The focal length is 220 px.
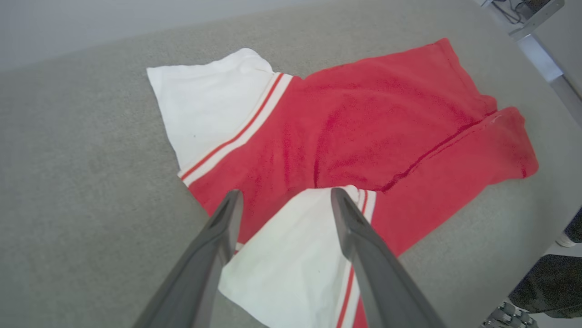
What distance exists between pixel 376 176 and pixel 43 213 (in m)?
0.316

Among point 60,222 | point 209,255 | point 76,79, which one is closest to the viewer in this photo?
point 209,255

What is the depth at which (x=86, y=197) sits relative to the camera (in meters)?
0.192

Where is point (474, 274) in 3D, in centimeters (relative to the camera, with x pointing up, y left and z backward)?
(-13.7, -21.5, -24.8)

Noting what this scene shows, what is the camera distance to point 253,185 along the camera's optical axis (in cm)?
21.5

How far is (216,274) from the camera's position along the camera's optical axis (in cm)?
7.1

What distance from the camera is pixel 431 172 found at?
258 mm

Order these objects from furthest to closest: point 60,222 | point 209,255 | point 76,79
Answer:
point 76,79 → point 60,222 → point 209,255

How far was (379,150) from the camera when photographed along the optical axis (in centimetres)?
25.7

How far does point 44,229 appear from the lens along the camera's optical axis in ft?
0.583

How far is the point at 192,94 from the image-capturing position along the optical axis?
0.238m

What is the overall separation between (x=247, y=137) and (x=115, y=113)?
0.454ft

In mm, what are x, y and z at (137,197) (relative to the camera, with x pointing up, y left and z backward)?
(-37, 137, -198)

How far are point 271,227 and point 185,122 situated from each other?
5.40 inches

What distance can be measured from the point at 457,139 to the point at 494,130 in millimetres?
68

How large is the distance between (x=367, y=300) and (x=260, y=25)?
0.350 metres

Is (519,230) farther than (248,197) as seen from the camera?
Yes

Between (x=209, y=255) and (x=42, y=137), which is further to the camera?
(x=42, y=137)

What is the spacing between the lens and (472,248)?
0.256 meters

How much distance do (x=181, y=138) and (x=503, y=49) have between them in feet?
1.972

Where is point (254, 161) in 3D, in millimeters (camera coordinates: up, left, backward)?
(-6, 35, -223)

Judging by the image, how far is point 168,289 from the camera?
0.059 metres
